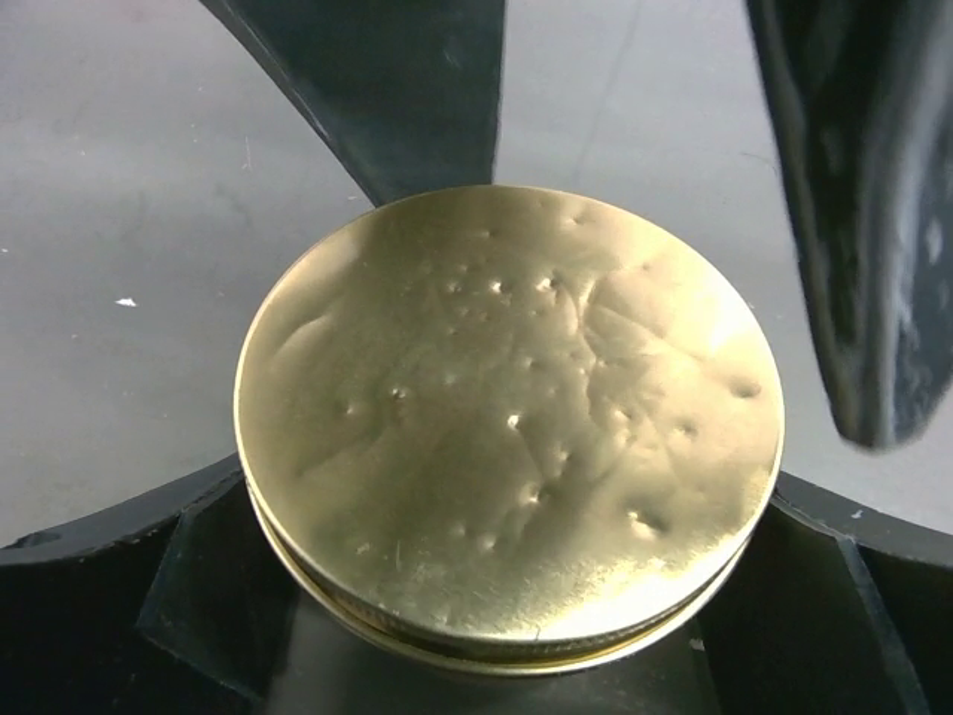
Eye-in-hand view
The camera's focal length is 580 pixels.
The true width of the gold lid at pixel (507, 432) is 8 centimetres.
